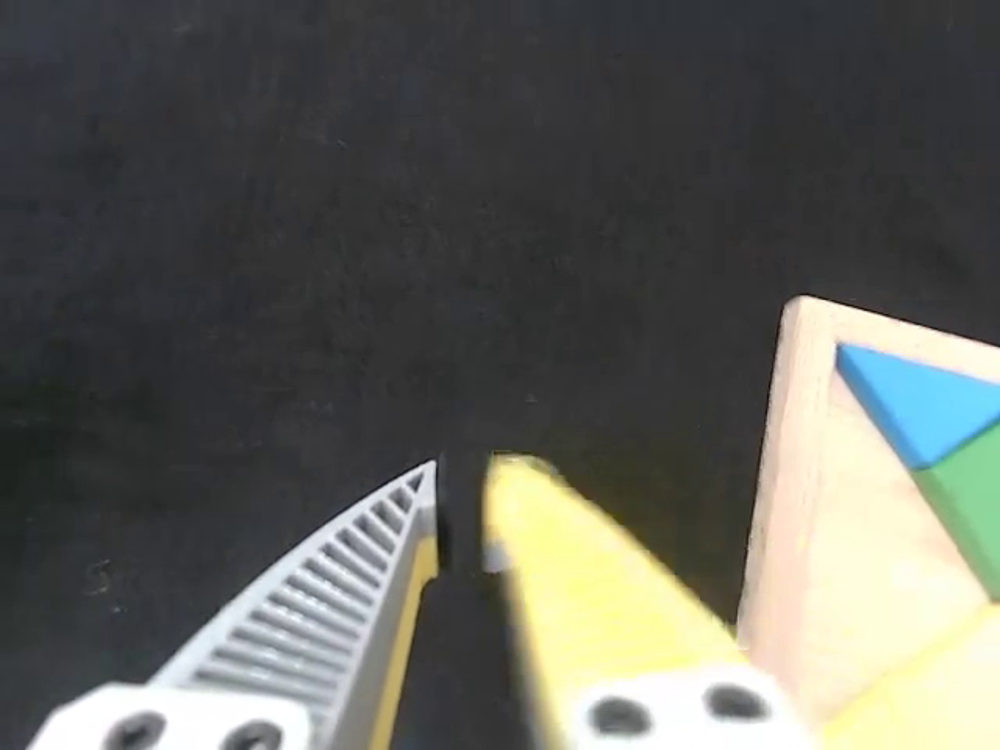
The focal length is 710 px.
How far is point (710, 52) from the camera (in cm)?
19.9
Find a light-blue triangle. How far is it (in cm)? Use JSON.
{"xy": [928, 410], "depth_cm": 17.3}
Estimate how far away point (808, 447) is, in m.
0.172
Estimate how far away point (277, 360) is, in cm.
16.9
